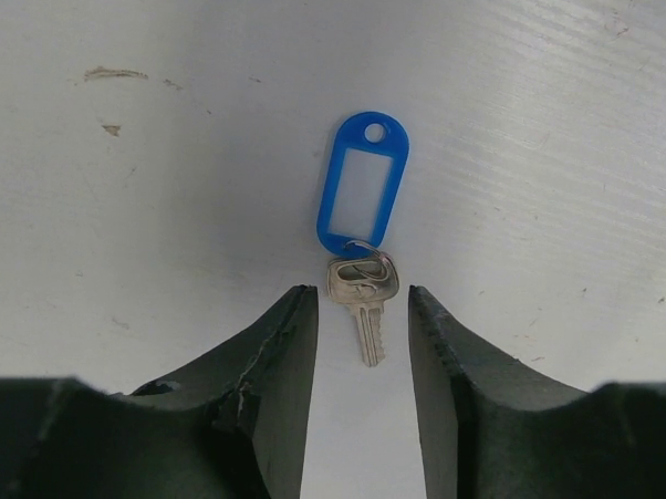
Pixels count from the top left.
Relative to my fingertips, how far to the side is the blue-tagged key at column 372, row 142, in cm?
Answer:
0.3 centimeters right.
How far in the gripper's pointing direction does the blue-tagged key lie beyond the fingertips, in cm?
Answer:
About 2.9 centimeters.
